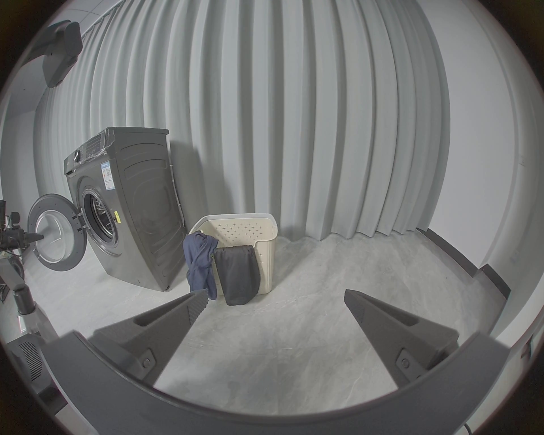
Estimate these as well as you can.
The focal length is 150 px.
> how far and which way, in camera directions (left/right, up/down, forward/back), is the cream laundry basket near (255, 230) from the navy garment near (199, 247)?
right by 182 millimetres, up by 40 millimetres and forward by 293 millimetres
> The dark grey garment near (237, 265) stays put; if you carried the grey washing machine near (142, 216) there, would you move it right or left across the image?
right
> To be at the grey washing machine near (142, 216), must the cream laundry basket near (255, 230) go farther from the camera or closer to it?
closer
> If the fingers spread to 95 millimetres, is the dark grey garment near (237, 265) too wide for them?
yes
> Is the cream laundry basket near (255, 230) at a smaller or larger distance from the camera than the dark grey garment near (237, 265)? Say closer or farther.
farther
